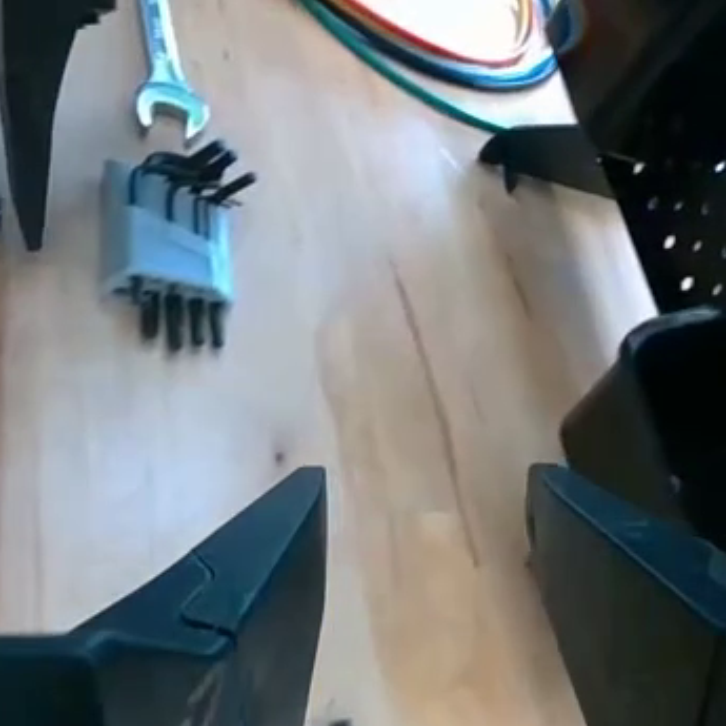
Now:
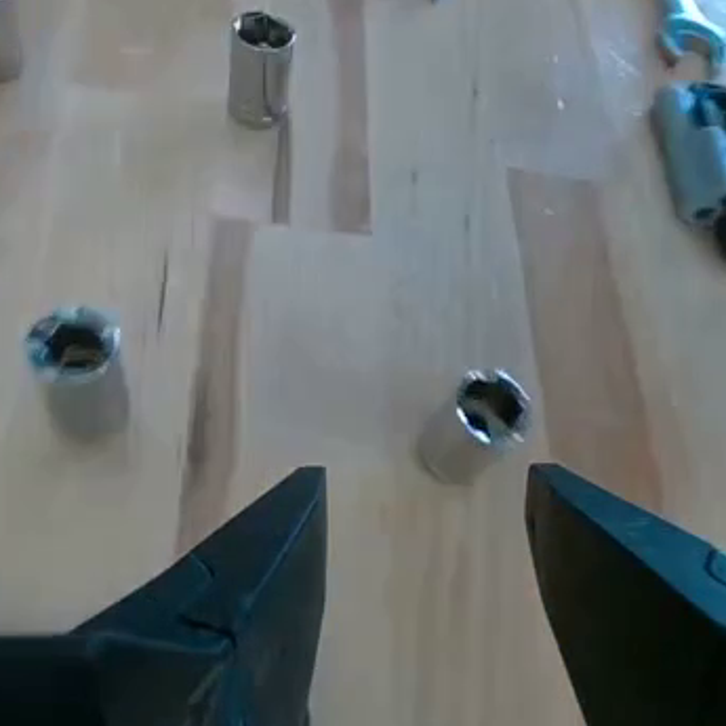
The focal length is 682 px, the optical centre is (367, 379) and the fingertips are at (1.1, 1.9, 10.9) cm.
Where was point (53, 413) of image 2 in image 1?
out of view
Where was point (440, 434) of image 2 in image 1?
out of view
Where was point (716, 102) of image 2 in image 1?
[161, 174]
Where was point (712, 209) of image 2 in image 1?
[124, 288]
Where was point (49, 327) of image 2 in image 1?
out of view
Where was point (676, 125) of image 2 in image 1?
[113, 198]
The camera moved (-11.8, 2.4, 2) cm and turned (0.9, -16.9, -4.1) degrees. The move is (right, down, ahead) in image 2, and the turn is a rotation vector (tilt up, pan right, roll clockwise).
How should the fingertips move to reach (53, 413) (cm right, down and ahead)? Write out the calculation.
Same point in image 1: out of view, so can't triangulate
Depth ≈ 13.8 cm
Right of the camera = (x - centre x) · depth / focal length = (53 - 367) · 13.8 / 682 = -6.4 cm
Down from the camera = (y - centre y) · depth / focal length = (413 - 379) · 13.8 / 682 = 0.7 cm
Offset = (right, down, depth) - fingertips = (-6.4, 0.7, 13.8) - (1.1, 1.9, 10.9) = (-7.5, -1.2, 2.9) cm
Between the fingers? no
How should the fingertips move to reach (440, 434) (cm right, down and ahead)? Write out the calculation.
Same point in image 1: out of view, so can't triangulate
Depth ≈ 14.9 cm
Right of the camera = (x - centre x) · depth / focal length = (440 - 367) · 14.9 / 682 = 1.6 cm
Down from the camera = (y - centre y) · depth / focal length = (434 - 379) · 14.9 / 682 = 1.2 cm
Offset = (right, down, depth) - fingertips = (1.6, 1.2, 14.9) - (1.1, 1.9, 10.9) = (0.5, -0.7, 4.0) cm
Between the fingers? no
